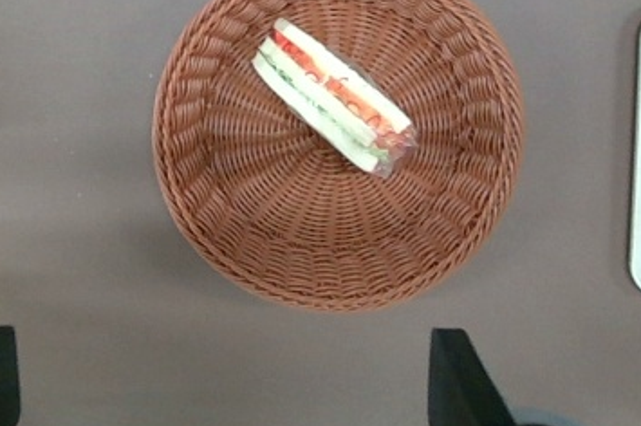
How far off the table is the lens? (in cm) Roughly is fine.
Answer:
60 cm
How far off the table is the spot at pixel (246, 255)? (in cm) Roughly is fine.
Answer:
4 cm
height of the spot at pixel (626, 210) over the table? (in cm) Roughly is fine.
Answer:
0 cm
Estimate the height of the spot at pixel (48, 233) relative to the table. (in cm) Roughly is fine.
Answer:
0 cm
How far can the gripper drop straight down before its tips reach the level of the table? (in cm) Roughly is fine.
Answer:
45 cm
